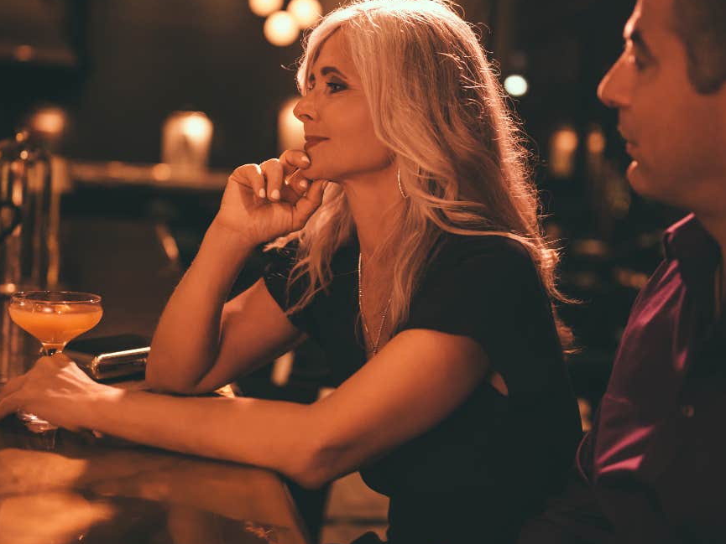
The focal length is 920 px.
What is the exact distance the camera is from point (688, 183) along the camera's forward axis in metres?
1.13

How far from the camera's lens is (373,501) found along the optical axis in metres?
3.69

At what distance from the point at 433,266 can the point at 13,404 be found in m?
0.67

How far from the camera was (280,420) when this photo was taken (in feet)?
4.02

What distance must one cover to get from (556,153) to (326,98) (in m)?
7.83

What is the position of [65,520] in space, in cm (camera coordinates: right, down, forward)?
(-31, 26, 95)

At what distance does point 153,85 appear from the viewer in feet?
29.1

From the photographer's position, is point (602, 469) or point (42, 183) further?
point (42, 183)

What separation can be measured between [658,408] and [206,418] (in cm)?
60

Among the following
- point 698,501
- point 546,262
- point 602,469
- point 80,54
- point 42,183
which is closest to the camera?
point 698,501

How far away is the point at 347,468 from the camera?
1.24m

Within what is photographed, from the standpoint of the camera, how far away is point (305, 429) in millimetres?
1213

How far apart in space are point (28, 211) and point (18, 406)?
4.35 ft

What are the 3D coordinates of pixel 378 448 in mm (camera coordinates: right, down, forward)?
(22, 240, 1259)

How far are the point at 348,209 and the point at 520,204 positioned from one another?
1.17 ft

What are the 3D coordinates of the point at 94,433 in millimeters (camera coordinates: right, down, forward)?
(-372, 224, 1273)

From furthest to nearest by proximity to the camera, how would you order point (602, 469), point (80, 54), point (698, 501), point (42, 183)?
point (80, 54), point (42, 183), point (602, 469), point (698, 501)

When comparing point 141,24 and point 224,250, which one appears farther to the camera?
point 141,24

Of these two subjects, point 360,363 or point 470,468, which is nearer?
point 470,468

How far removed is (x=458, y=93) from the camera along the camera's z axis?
165cm

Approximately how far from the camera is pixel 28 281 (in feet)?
7.87

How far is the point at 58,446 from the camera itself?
1202 mm

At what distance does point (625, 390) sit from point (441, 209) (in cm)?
45
